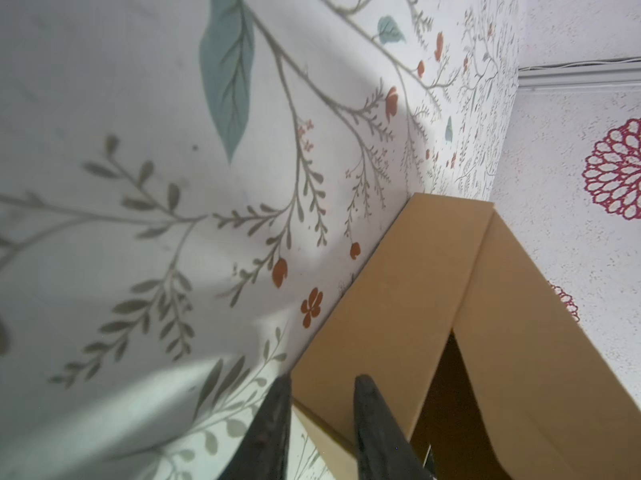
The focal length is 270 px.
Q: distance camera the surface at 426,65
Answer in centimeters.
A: Roughly 15.0 cm.
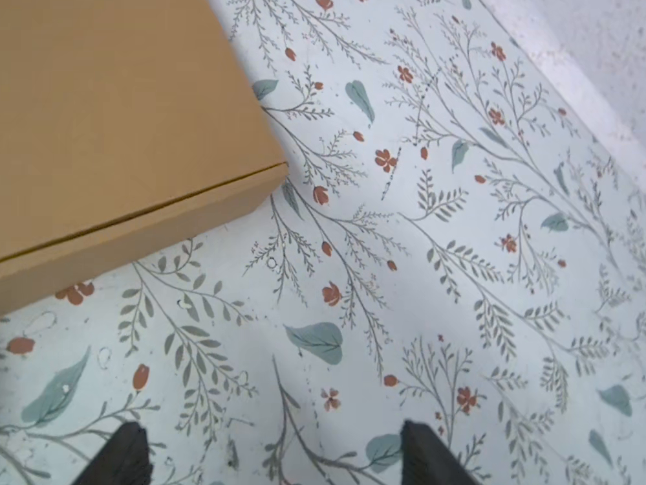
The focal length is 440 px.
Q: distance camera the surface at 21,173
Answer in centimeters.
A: Roughly 14.4 cm.
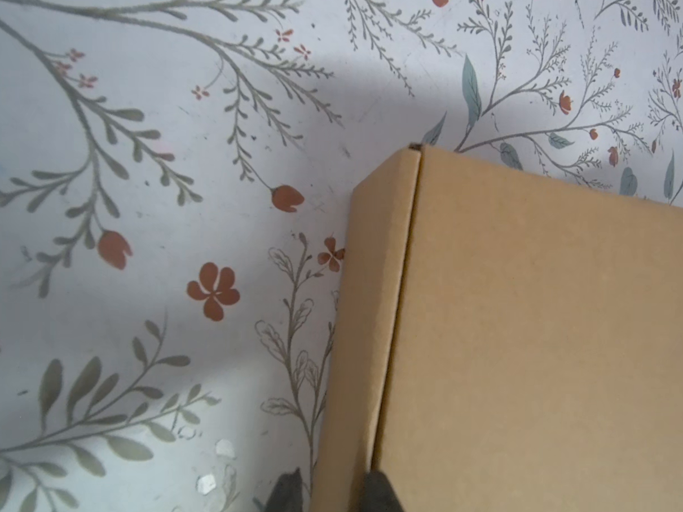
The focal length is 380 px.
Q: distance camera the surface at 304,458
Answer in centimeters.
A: Roughly 13.3 cm.
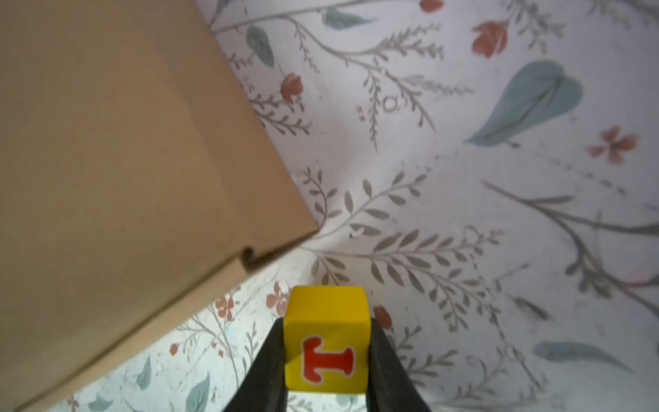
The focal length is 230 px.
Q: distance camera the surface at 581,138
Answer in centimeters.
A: Roughly 7.5 cm.
